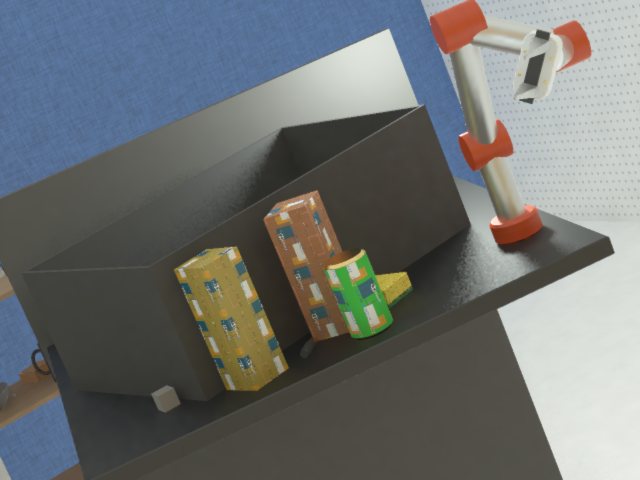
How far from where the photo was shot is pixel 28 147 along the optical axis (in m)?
4.99

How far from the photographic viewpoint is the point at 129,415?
93.18 inches

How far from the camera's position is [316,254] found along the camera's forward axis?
2299mm

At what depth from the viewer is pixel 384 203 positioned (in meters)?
2.51

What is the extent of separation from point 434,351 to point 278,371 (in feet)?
3.00

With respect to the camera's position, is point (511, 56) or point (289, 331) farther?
point (511, 56)

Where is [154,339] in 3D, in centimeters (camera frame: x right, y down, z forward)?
(-24.7, 14.9, 232.1)

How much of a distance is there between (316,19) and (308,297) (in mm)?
3319

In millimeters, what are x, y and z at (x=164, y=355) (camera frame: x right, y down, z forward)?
(-232, 173, 2321)

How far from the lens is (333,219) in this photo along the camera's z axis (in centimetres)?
244.5

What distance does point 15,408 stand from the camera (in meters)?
3.95

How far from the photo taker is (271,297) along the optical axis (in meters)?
2.37

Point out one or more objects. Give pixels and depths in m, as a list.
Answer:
- block [166,398]: 2.313 m
- can [358,293]: 2.248 m

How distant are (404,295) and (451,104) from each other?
3.52m

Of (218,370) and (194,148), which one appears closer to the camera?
(218,370)

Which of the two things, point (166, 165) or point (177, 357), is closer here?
point (177, 357)

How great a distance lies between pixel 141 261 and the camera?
2685 millimetres

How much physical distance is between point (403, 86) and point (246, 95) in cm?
31.2
